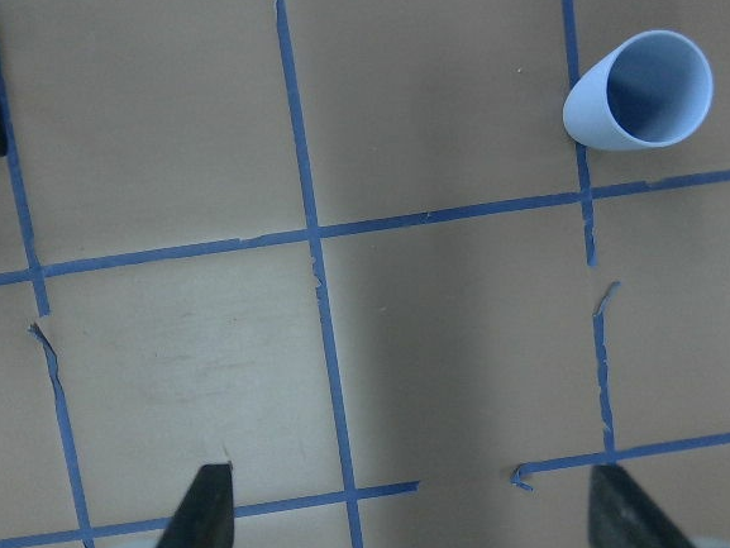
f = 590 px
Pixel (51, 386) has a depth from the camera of 509 mm.
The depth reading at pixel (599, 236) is 515 mm.
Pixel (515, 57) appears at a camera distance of 496 mm.
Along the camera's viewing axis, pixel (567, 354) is 525 mm out.
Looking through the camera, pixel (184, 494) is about 524 mm away.
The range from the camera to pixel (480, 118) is 500 mm.
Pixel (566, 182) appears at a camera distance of 509 mm.
